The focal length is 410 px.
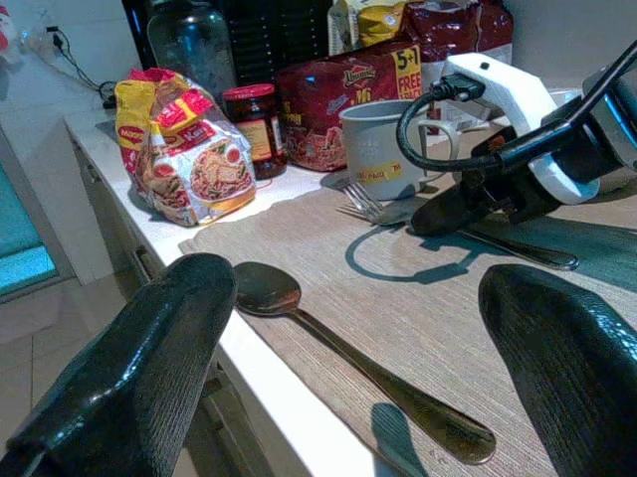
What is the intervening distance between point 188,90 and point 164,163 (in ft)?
0.241

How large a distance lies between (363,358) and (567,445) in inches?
5.47

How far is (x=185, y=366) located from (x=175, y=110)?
33.8 cm

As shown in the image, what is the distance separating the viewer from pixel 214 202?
1.276 feet

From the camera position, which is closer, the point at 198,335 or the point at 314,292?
the point at 198,335

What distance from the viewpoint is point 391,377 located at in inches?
7.53

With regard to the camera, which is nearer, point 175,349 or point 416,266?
point 175,349

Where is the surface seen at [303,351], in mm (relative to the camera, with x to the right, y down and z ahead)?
(-11, 60, 216)

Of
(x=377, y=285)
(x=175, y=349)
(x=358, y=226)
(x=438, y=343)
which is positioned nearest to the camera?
(x=175, y=349)

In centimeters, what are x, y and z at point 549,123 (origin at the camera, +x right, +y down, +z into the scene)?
(11.2, -5.7, 20.0)

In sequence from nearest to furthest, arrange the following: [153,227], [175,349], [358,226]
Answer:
[175,349] < [358,226] < [153,227]

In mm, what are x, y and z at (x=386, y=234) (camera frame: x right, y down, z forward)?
(49, -4, 320)

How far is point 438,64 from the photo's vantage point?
0.514m

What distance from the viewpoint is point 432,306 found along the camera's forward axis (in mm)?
234

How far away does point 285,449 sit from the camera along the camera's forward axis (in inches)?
6.96

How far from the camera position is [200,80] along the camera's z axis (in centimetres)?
47.2

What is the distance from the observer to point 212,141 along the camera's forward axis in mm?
391

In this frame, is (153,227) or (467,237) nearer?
(467,237)

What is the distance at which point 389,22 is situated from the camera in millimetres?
563

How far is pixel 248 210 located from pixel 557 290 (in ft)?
1.172

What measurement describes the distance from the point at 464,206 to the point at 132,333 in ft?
0.784

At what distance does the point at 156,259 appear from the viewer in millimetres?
356

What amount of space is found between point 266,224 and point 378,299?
6.27 inches
